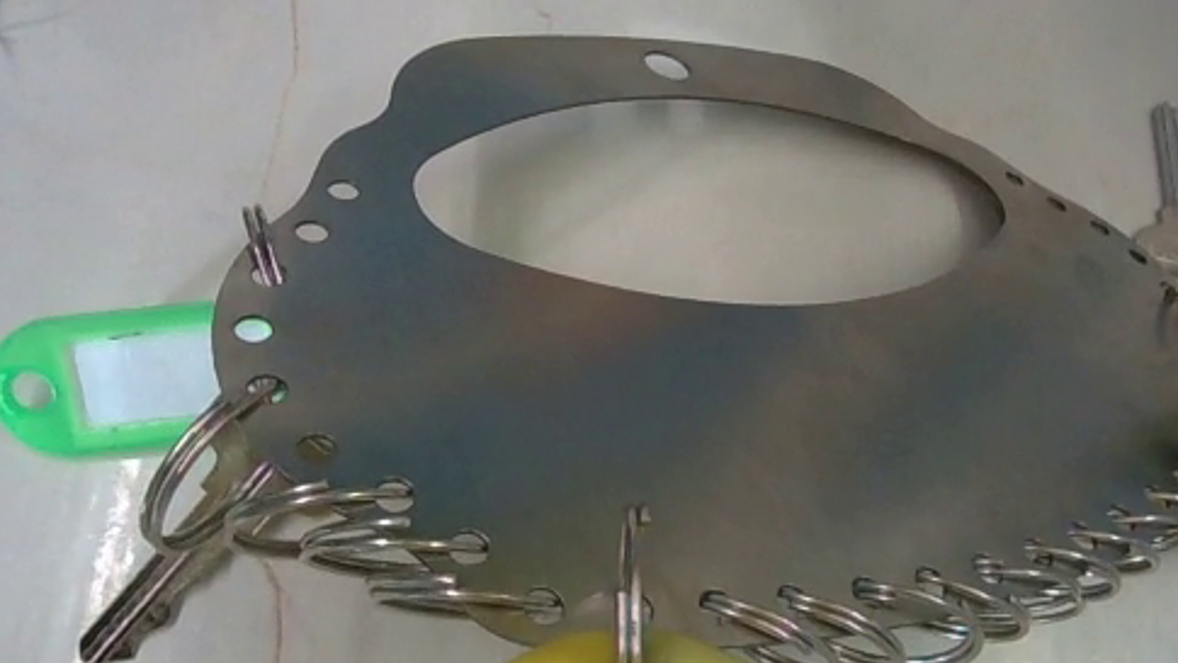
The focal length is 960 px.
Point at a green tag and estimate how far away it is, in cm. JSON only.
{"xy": [91, 382], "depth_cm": 14.1}
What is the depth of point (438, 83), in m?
0.173
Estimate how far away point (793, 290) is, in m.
0.178
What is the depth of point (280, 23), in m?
0.188
